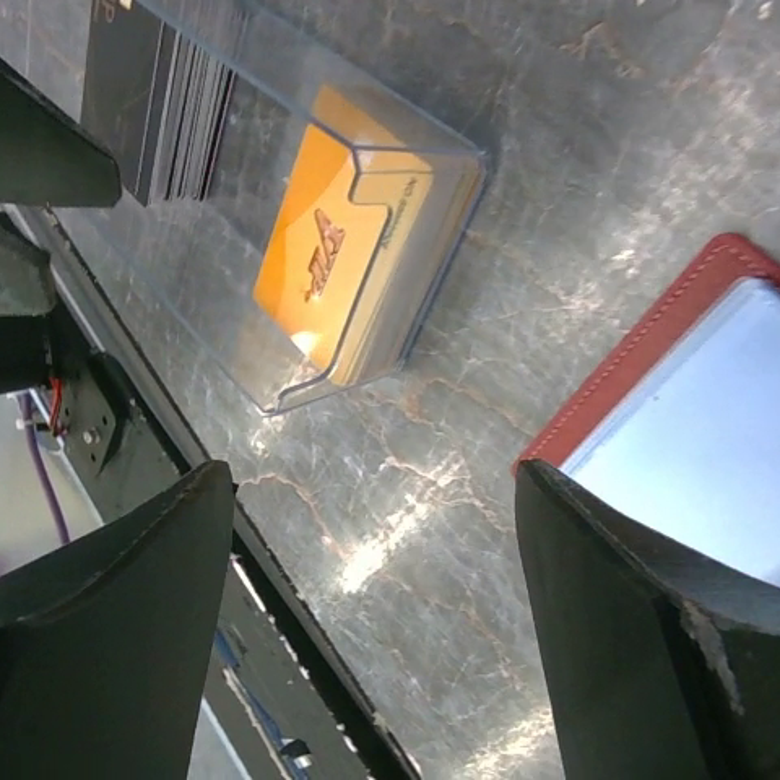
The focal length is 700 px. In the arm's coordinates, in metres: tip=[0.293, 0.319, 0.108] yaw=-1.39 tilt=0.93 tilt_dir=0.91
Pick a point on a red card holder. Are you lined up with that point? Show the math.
Red card holder: at (730, 260)
Where the gripper would land if it went straight down: (580, 391)
Offset right in the image ≈ 0.040 m
Offset up in the image ≈ 0.040 m
Image right, in the arm's axes = (cos(yaw), sin(yaw)) = (cos(-1.39), sin(-1.39)) = (0.180, -0.984)
Image up, in the arm's axes = (-sin(yaw), cos(yaw)) = (0.984, 0.180)
Move = offset right × image right + offset up × image up = 0.040 × (0.180, -0.984) + 0.040 × (0.984, 0.180) = (0.047, -0.032) m
New position = tip + move = (0.293, 0.319) + (0.047, -0.032) = (0.340, 0.287) m
Length of the move = √(0.047² + (-0.032)²) = 0.057 m
Lined up (within 0.02 m)? 0.057 ≥ 0.02, so no
